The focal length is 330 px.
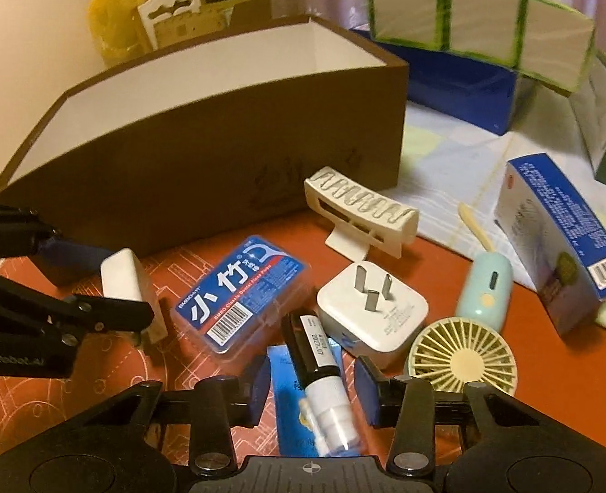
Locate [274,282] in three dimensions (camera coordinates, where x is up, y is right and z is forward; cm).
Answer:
(-2.2, -1.7, 20.4)

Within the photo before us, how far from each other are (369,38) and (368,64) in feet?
0.492

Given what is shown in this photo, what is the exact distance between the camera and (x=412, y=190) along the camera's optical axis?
0.944 ft

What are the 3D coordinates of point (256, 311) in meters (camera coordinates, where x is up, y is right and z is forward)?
(-0.037, -0.027, 0.192)

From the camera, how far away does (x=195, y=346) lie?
21.3 cm

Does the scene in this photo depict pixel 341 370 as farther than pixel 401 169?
No

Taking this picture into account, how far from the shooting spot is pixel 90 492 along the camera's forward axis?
38 millimetres

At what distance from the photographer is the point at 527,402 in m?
0.159

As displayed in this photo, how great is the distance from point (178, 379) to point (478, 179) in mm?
306

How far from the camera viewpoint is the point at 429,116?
0.374 meters

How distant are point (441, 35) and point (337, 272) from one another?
284 millimetres

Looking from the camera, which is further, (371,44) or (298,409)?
(371,44)

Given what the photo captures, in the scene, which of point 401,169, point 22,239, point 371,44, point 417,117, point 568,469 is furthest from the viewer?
point 417,117

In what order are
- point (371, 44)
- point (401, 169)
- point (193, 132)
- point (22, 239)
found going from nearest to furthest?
point (22, 239)
point (193, 132)
point (371, 44)
point (401, 169)

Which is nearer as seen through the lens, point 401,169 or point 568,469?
point 568,469

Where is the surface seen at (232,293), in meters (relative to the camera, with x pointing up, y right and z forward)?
(-0.028, -0.042, 0.200)

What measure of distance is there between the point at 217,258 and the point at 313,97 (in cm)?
14.1

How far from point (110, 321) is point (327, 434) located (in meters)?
0.122

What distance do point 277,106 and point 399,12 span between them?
21.9cm

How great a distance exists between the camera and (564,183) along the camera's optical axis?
181 millimetres

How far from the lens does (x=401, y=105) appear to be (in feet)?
0.759

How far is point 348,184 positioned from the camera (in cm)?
24.3

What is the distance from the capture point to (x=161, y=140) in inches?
8.02
